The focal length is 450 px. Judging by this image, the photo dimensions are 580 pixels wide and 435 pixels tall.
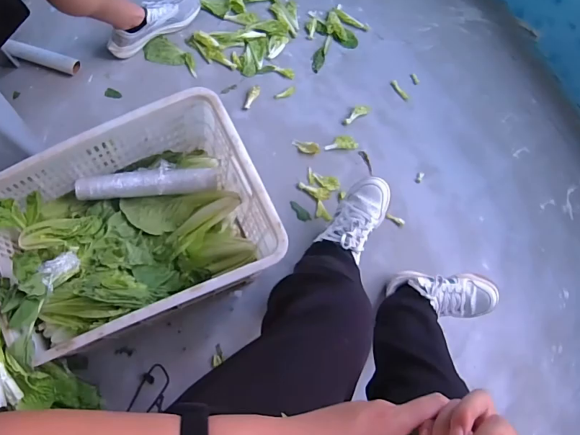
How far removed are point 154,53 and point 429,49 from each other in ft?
2.772

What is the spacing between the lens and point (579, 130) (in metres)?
1.467

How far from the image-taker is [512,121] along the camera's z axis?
1376mm

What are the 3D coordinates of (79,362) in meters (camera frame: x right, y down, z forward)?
(-0.486, 0.334, 0.909)

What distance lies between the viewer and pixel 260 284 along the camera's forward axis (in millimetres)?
1038

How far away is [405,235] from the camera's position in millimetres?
1140

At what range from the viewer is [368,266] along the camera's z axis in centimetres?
112.3

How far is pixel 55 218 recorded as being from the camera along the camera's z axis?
2.804 ft

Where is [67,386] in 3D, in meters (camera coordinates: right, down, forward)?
(-0.386, 0.293, 0.670)

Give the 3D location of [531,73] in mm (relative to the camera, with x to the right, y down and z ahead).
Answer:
(945, -572, 1474)

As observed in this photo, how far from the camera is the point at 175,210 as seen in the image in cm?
89.5

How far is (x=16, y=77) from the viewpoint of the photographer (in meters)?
1.032

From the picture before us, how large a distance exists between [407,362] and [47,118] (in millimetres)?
1020

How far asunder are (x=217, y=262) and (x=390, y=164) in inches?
21.84

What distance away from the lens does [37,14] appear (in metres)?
1.081
